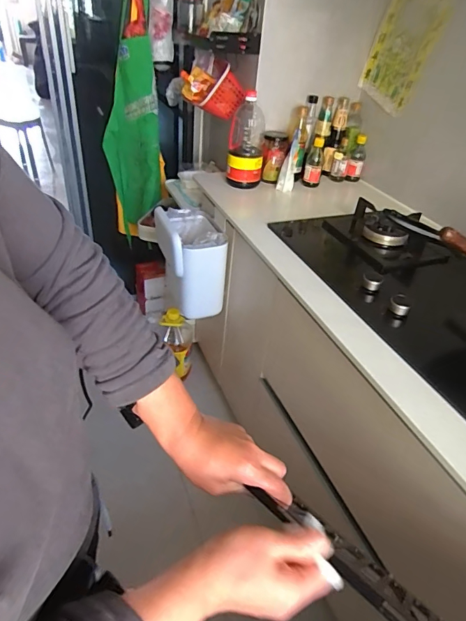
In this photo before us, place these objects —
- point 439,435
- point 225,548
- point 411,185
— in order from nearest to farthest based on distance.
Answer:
point 225,548
point 439,435
point 411,185

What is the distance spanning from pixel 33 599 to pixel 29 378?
15.8cm

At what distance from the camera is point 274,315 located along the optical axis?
1.175 meters

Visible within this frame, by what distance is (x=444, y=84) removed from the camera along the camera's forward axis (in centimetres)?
120.0

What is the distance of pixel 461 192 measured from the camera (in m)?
1.254

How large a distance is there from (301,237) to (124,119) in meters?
0.838

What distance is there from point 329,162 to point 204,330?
759mm

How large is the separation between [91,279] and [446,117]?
4.163 feet

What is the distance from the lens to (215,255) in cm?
124.9

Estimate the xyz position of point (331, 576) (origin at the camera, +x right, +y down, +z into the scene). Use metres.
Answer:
(0.083, 0.225, 0.349)

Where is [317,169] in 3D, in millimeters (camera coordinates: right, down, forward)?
(289, -480, 1406)

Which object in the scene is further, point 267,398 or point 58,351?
point 267,398

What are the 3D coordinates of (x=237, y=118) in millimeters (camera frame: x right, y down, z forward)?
(14, -608, 1307)

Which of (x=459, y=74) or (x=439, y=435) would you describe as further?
(x=459, y=74)

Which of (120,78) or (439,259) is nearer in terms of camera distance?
(439,259)

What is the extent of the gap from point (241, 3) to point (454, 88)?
0.667m

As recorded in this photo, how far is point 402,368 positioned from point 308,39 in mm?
1434

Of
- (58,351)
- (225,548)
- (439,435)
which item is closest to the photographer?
(58,351)

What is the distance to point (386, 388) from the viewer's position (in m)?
0.695

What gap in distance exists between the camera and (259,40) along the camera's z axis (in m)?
1.234

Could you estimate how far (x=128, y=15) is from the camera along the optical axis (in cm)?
145.9

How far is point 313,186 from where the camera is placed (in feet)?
4.701

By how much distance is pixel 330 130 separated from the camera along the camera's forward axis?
144.5cm
